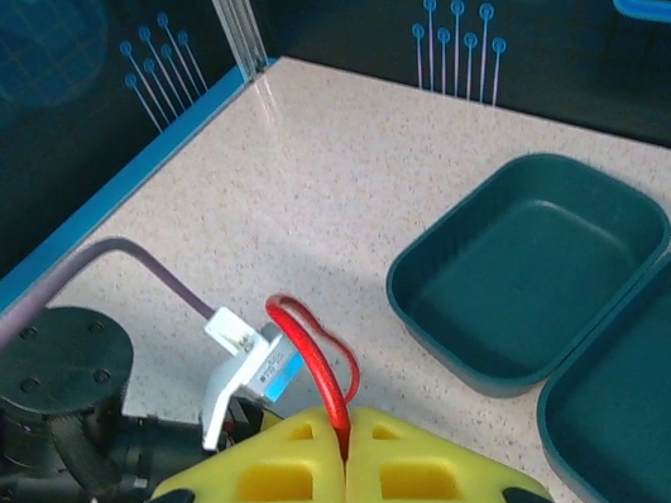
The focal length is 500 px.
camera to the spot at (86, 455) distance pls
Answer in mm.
Around 217 mm.

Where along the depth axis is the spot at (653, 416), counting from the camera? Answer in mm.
Around 394 mm.

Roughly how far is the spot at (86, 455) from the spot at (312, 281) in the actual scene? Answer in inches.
Around 13.4 in.

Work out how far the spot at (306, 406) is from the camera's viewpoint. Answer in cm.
Around 46.0 cm.

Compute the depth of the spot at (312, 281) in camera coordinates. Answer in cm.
Around 54.2 cm.

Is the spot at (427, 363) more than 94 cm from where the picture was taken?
No.

